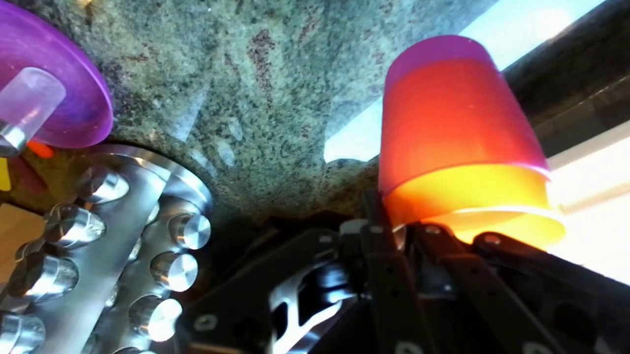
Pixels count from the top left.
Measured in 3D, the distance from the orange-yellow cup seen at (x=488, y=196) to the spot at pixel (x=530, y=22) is 9.3 inches.
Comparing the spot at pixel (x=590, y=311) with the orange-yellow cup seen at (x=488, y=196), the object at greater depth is the orange-yellow cup seen at (x=488, y=196).
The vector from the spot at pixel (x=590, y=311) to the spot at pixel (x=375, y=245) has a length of 2.3 inches.
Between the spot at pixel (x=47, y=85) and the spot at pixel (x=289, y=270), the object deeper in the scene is the spot at pixel (x=47, y=85).
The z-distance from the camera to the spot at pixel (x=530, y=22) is 11.5 inches.
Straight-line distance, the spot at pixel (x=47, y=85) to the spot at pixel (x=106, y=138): 3.7 inches.
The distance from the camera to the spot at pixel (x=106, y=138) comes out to 18.0 inches.
